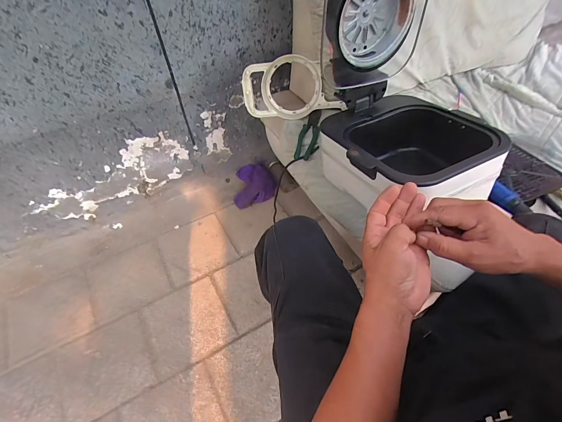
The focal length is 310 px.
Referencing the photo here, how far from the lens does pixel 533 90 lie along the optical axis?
1002 mm

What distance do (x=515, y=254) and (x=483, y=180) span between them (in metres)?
0.283

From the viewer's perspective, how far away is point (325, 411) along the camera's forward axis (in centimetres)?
32.9

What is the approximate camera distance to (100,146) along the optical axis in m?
0.982

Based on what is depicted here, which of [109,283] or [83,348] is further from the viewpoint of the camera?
[109,283]

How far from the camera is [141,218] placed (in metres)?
1.229

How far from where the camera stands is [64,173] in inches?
38.78

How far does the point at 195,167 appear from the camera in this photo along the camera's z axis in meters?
1.212

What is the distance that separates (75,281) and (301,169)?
866mm

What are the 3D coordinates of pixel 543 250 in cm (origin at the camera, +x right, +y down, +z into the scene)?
(31.0, 4.7, 36.7)

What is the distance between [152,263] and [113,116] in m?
0.511

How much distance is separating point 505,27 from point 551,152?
507 mm

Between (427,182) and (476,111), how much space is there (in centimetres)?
68.5

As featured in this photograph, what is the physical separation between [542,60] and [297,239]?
3.920 ft

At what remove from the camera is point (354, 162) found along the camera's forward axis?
2.039 ft

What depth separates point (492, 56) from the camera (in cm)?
109.0

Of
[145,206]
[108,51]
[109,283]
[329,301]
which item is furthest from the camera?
[145,206]

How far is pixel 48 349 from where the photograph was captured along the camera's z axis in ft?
3.050

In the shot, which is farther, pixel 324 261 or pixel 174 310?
pixel 174 310

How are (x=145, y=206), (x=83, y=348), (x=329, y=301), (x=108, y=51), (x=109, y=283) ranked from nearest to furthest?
(x=329, y=301) → (x=108, y=51) → (x=83, y=348) → (x=109, y=283) → (x=145, y=206)

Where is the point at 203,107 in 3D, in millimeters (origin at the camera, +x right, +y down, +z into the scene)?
(-265, -353, 1063)

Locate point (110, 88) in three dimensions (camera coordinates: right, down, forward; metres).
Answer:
(-0.478, -0.342, 0.869)

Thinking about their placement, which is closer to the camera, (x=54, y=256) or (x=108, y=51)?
(x=108, y=51)
